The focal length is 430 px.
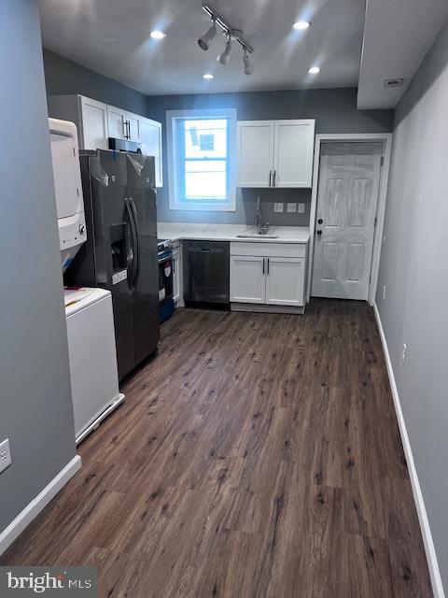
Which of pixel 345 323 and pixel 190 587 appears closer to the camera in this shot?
pixel 190 587

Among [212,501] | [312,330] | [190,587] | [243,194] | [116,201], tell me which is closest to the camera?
[190,587]

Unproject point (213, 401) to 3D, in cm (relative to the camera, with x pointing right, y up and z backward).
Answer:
(-8, -72, -306)

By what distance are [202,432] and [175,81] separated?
3.78 metres

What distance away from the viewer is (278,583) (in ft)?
5.46

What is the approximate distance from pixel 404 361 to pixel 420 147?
140 cm

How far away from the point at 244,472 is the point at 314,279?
3.76m

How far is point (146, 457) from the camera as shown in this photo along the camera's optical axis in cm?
242

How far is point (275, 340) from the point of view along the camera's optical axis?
167 inches

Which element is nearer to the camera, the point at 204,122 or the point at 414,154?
the point at 414,154

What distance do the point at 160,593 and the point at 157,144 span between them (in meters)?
4.47

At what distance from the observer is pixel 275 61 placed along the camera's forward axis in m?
3.87

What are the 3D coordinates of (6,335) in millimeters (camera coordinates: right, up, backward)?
(-874, -148, -1736)

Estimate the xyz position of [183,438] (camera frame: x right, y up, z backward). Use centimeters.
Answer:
(-24, -84, -260)

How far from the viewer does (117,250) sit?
304 centimetres

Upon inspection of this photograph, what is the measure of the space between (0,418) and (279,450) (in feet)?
4.88

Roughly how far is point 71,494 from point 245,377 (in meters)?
1.63

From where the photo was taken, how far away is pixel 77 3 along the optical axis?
2.66 metres

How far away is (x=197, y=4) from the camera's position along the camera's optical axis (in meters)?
2.66

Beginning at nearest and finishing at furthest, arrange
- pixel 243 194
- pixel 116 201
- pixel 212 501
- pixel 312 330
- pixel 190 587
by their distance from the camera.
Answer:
1. pixel 190 587
2. pixel 212 501
3. pixel 116 201
4. pixel 312 330
5. pixel 243 194

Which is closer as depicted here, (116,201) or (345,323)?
(116,201)

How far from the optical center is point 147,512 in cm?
201

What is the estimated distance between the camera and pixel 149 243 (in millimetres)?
3480
